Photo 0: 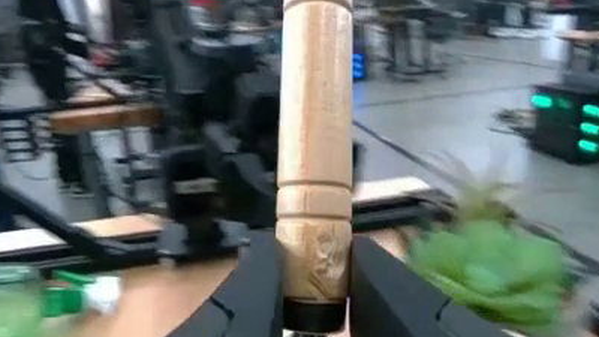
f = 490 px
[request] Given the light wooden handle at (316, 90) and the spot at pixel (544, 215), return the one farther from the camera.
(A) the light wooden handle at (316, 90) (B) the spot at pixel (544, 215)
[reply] B
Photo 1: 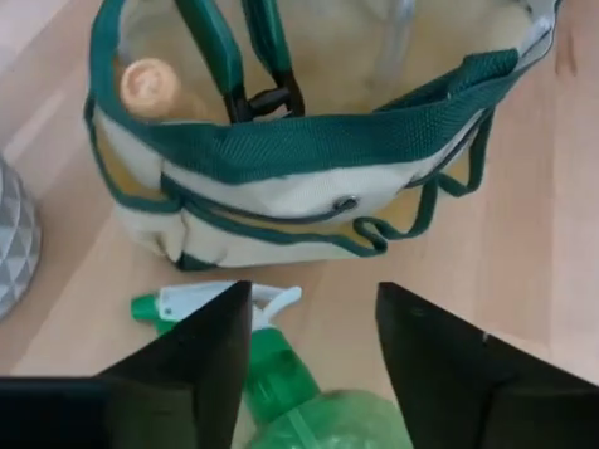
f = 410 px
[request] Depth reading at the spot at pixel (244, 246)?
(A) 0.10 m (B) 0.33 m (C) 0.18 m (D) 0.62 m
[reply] C
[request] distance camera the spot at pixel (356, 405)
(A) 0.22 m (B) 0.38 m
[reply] A
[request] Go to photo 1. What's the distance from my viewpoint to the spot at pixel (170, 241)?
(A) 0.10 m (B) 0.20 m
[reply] B
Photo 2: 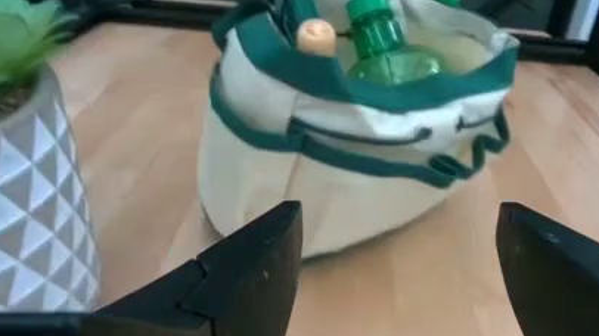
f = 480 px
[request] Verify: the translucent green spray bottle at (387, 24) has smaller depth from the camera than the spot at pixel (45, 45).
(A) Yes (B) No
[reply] B
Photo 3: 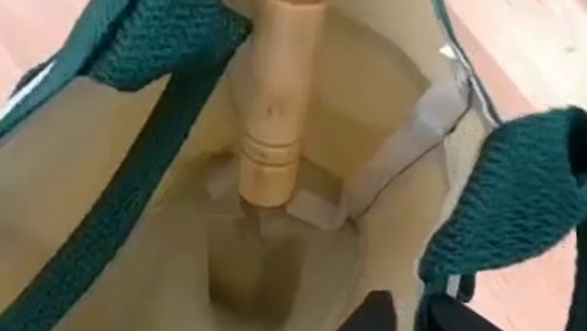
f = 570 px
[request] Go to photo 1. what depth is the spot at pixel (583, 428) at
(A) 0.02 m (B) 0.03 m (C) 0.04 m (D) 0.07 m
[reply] C
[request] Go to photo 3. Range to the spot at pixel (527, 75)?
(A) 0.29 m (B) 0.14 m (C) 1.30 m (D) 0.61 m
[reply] A
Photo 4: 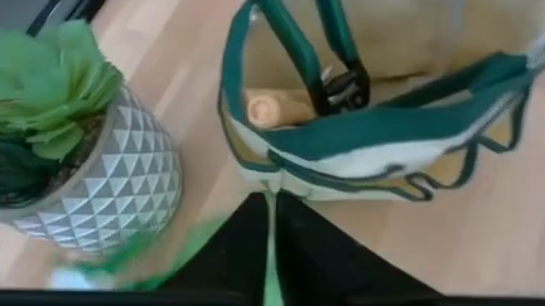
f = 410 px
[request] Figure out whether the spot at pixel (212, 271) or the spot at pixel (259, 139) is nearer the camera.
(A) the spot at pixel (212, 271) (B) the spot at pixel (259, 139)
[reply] A
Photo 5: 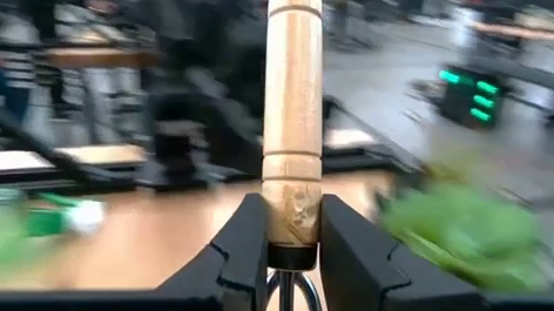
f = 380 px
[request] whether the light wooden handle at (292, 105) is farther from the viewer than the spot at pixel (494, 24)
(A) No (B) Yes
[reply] A
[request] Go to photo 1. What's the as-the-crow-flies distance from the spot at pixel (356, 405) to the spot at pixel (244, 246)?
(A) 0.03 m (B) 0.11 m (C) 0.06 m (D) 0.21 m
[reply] B
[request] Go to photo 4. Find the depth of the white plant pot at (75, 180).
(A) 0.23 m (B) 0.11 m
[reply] A
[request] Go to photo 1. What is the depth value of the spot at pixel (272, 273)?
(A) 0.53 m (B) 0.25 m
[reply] B
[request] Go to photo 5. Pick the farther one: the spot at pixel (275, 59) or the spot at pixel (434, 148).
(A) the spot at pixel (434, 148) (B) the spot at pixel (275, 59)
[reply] A
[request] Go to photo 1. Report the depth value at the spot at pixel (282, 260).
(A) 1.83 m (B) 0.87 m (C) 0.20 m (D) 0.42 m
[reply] C
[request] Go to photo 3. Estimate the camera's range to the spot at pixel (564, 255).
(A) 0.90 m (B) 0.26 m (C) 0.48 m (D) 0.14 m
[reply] B
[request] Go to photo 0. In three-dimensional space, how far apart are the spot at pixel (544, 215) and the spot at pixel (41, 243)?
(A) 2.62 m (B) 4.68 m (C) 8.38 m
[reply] A
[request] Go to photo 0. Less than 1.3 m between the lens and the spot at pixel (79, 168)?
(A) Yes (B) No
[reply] B
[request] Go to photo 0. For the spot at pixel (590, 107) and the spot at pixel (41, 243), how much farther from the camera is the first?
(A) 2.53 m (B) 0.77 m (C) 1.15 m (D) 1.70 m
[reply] A
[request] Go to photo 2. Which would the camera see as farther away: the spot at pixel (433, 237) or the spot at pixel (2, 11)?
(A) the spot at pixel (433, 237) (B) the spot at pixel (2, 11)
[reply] A
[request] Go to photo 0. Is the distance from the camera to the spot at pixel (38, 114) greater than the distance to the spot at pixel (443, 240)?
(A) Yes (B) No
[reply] A
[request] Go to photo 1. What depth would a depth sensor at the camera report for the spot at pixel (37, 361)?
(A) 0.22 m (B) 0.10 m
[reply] A
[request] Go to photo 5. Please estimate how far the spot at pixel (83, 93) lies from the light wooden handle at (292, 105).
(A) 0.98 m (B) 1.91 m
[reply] B
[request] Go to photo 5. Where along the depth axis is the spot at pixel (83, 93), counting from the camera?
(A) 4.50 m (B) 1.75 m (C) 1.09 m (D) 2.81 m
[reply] B
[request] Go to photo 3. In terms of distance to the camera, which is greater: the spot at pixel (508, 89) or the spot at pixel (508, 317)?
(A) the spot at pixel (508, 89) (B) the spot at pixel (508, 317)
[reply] A
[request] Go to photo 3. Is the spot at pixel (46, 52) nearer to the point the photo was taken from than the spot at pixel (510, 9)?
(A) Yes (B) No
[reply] A
